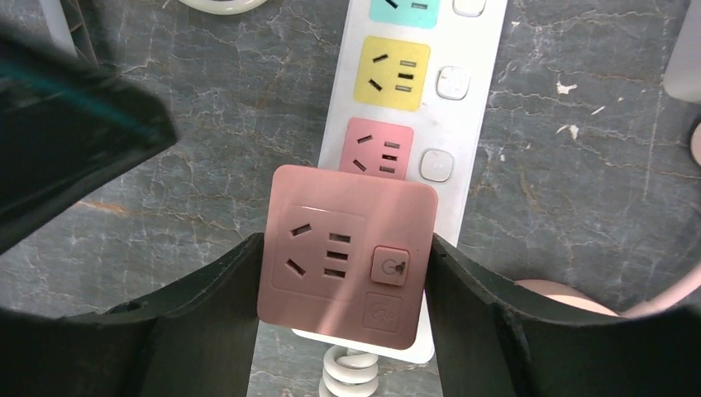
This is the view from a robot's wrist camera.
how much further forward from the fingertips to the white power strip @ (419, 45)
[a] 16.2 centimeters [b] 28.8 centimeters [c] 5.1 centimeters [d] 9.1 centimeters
d
